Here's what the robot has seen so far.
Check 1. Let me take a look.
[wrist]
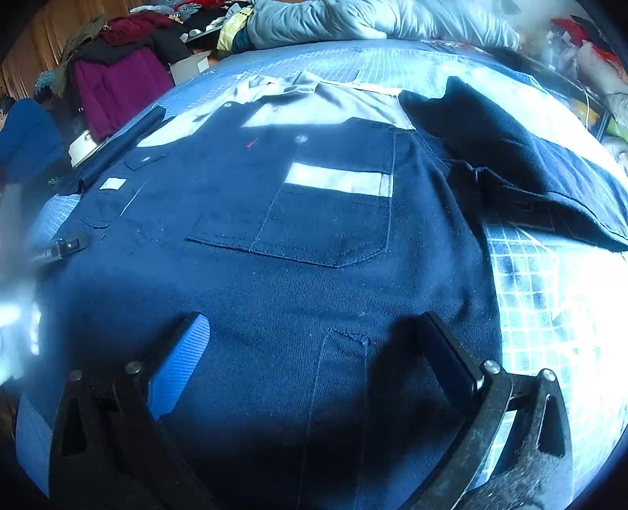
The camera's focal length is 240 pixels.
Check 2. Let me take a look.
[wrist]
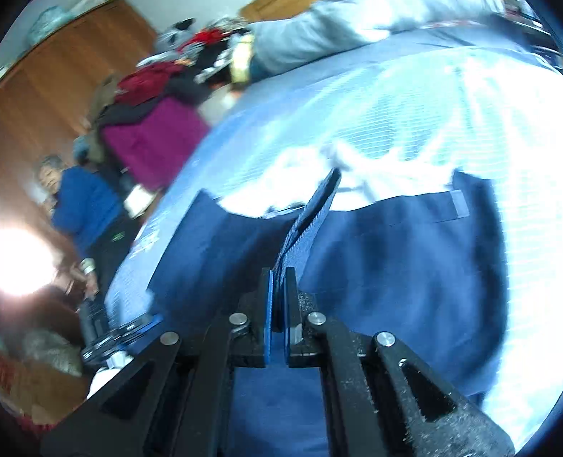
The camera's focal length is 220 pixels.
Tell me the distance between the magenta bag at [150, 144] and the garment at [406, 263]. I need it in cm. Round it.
Close to 116 cm.

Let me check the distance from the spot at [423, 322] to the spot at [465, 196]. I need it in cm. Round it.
My estimate is 14 cm.

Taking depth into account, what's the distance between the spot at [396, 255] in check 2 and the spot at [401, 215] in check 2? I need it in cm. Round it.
I'd say 4 cm.

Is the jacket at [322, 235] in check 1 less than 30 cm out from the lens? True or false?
true

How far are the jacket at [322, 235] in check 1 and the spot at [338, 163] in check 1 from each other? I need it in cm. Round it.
7 cm or so.

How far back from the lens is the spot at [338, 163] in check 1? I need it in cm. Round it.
Depth: 18 cm.

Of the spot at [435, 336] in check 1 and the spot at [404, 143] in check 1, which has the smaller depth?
The spot at [435, 336] in check 1 sits closer.

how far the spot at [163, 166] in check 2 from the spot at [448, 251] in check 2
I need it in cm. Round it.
About 117 cm, straight-line.

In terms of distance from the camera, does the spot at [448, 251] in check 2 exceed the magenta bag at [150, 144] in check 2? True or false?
false

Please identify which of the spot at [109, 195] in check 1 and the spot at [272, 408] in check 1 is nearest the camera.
The spot at [272, 408] in check 1 is nearer the lens.

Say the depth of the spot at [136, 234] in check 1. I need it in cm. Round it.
Depth: 18 cm.

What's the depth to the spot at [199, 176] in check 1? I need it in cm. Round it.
The spot at [199, 176] in check 1 sits about 21 cm away.

